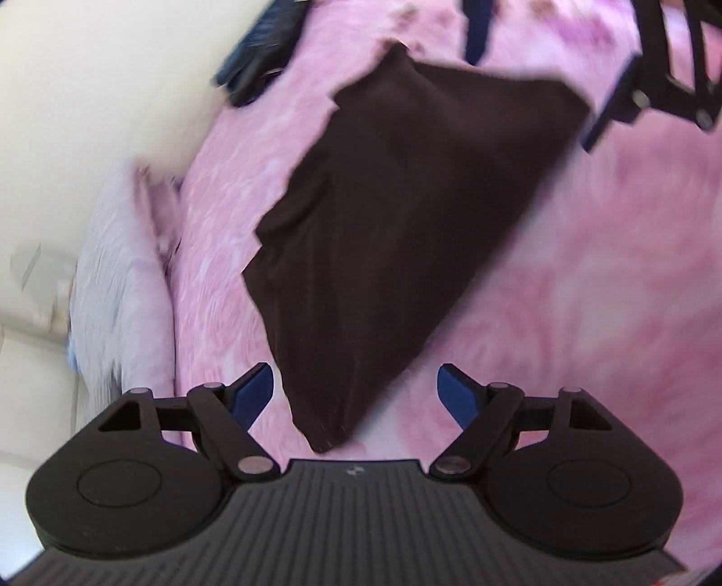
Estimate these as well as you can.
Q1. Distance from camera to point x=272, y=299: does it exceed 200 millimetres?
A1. yes

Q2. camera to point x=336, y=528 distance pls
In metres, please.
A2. 0.047

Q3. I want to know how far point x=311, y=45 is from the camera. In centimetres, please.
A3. 54.9

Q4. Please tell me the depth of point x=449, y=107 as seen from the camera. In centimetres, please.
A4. 22.5

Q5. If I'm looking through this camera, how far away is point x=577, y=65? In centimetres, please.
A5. 14.8

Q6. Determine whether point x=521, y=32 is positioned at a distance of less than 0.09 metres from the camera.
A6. no

